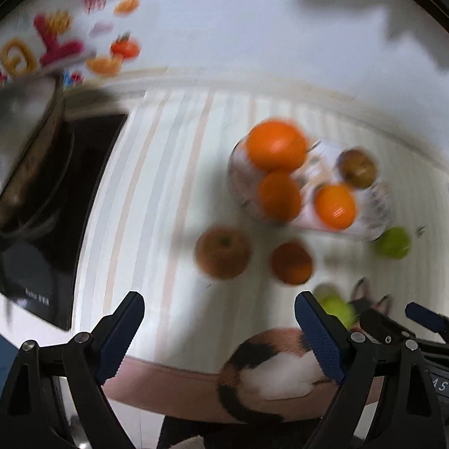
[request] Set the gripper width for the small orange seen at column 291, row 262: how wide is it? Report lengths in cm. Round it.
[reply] 5 cm
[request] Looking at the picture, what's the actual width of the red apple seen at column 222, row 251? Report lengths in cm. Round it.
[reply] 6 cm
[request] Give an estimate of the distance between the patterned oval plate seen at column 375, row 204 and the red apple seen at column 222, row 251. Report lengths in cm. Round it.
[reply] 27 cm
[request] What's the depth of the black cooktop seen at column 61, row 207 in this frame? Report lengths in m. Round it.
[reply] 0.28 m
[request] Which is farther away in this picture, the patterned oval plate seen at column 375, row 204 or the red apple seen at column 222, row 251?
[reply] The patterned oval plate
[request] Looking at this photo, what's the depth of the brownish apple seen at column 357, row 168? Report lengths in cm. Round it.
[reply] 24 cm
